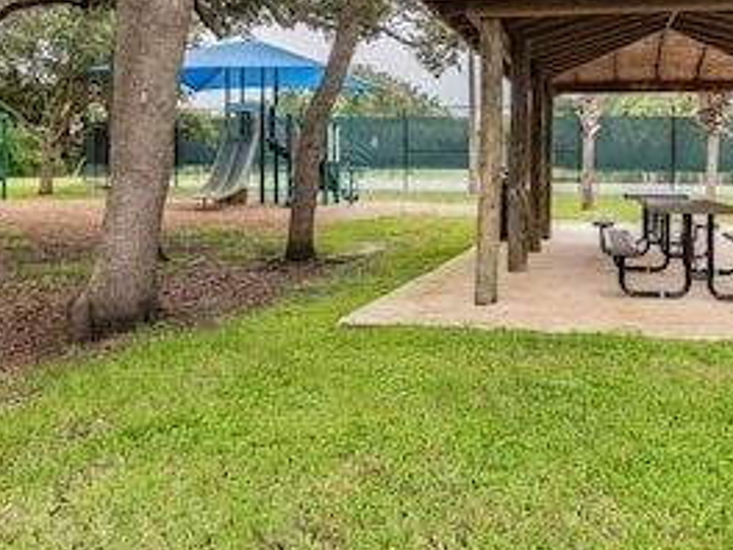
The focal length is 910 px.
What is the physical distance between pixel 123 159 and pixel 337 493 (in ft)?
9.61

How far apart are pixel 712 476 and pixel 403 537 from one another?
1154mm

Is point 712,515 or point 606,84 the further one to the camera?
point 606,84

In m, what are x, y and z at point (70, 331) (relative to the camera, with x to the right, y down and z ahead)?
(-1.77, 0.33, 5.61)

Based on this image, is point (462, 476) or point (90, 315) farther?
point (90, 315)

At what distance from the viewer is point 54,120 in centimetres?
1894

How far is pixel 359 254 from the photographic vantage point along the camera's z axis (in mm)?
9552

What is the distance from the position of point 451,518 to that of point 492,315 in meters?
2.95

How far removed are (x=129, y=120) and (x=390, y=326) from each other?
1.95m

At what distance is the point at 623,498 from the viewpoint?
3.06 meters

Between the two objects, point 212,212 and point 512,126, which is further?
point 212,212

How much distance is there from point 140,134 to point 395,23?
19.6ft

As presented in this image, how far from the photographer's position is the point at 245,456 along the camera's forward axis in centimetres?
346

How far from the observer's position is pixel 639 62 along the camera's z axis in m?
9.66

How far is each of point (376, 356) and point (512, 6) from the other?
244cm

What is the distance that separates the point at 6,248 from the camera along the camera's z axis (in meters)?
9.65

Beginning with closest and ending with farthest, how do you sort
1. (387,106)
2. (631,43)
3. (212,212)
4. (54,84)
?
1. (631,43)
2. (212,212)
3. (54,84)
4. (387,106)

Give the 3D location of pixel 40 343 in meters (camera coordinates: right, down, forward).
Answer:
(-1.93, 0.39, 5.55)

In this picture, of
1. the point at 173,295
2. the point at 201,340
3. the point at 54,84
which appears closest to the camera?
the point at 201,340

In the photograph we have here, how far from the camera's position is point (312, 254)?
8.96 m

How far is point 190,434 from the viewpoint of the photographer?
3.70 metres

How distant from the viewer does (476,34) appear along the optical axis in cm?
704

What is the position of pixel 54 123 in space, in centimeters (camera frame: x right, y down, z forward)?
(-645, -317, 1896)
